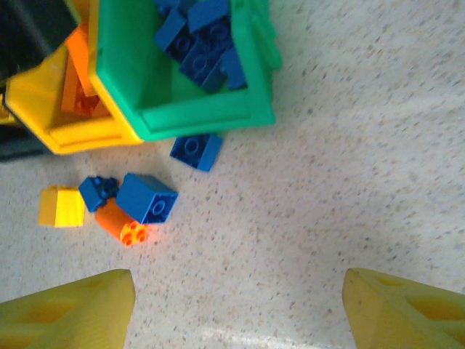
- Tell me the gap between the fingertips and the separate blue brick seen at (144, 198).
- around 16.7 centimetres
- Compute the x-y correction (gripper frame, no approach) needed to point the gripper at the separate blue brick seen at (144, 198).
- left 7.7 centimetres, down 5.0 centimetres
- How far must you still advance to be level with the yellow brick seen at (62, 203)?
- around 18.5 centimetres
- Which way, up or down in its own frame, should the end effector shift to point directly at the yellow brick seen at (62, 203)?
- down
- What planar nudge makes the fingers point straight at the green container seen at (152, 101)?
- left 7.3 centimetres, up 2.2 centimetres
